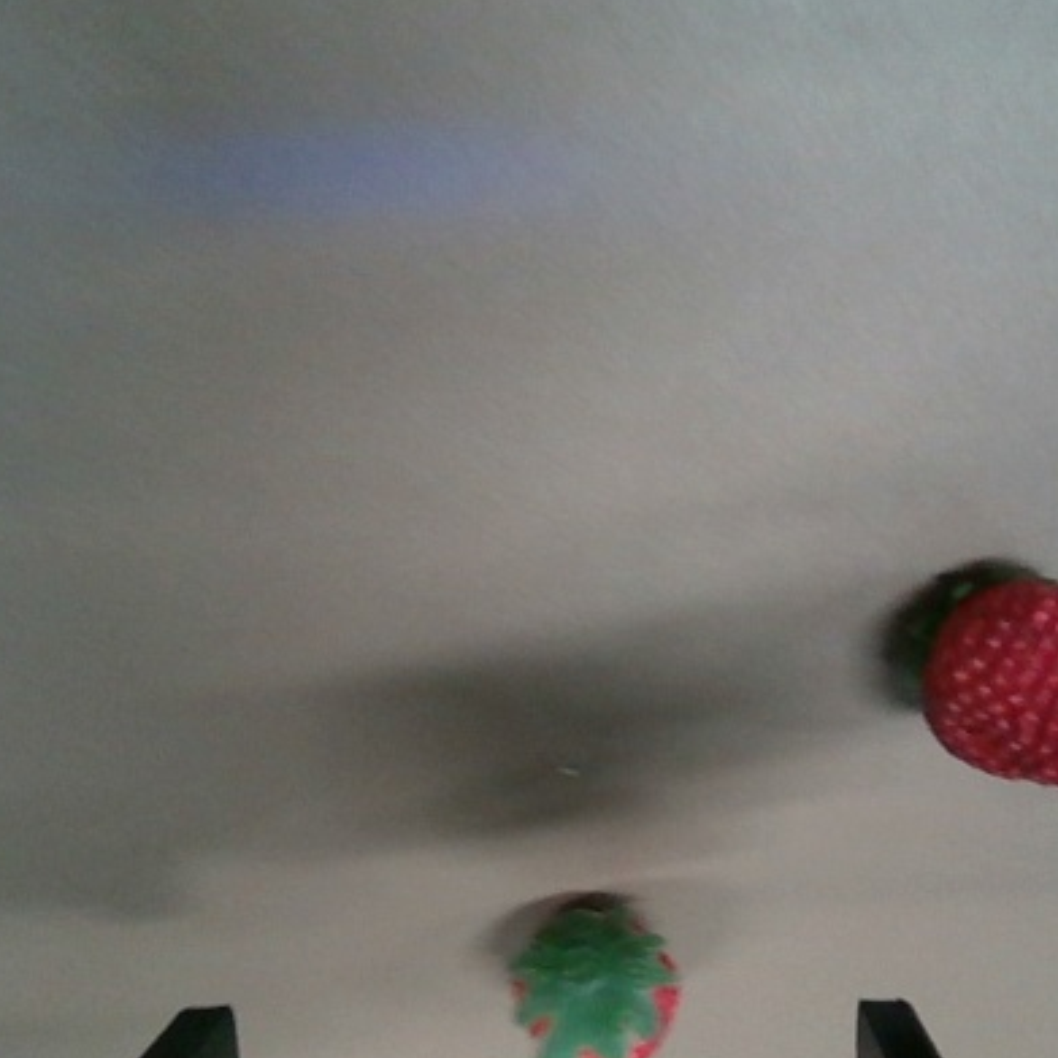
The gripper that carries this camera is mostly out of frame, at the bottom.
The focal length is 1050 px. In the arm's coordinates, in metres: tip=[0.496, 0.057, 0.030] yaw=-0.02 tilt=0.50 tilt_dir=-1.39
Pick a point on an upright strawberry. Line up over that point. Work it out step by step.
Upright strawberry: pixel (591, 986)
Where the gripper would land: (535, 851)
Offset right in the picture ~ 0.008 m
Offset up in the picture ~ -0.015 m
Picture right, in the arm's axes = (cos(yaw), sin(yaw)) = (cos(-0.02), sin(-0.02)) = (1.000, -0.020)
Picture up, in the arm's axes = (-sin(yaw), cos(yaw)) = (0.020, 1.000)
Move = offset right * picture right + offset up * picture up = 0.008 * (1.000, -0.020) + (-0.015) * (0.020, 1.000) = (0.008, -0.015) m
New position = tip + move = (0.496, 0.057) + (0.008, -0.015) = (0.504, 0.042) m
Length of the move = sqrt(0.008**2 + (-0.015)**2) = 0.017 m
Lined up before moving (within 0.02 m)? 0.017 < 0.02, so yes
